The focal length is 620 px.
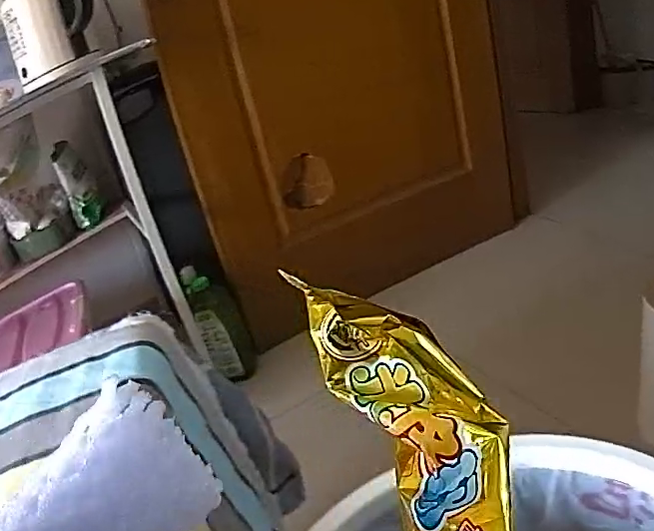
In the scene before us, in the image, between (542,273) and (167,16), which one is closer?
(167,16)

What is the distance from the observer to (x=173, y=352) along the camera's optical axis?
474 millimetres

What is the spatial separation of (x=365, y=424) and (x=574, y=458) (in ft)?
2.603

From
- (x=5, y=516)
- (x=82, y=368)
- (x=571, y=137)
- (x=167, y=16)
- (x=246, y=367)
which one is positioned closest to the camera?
(x=5, y=516)

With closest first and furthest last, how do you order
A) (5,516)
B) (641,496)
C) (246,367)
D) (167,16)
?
(5,516) < (641,496) < (167,16) < (246,367)

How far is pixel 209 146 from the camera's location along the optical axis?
3.920 feet

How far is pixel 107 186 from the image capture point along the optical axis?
136.9 cm

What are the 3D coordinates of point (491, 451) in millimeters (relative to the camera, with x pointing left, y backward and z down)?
(-31, -111, 35)

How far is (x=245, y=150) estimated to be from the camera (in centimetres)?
123.2

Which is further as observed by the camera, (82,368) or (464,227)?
(464,227)

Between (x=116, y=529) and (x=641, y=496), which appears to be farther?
(x=641, y=496)

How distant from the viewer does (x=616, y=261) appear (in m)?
1.357

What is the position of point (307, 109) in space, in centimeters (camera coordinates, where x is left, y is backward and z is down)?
(5.0, -126.3, -32.8)

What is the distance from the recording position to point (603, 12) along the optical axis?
8.787 feet

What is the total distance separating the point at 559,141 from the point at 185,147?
63.00 inches

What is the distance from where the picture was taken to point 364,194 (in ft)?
4.540

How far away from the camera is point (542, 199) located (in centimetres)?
176.2

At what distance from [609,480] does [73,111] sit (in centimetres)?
136.9

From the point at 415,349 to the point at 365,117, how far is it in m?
1.253

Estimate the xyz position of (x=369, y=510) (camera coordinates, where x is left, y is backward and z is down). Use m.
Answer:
(-0.020, -0.300, 0.126)

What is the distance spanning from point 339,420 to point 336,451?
0.252 feet

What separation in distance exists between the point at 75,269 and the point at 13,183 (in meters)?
0.291

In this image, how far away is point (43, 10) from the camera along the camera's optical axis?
2.825ft
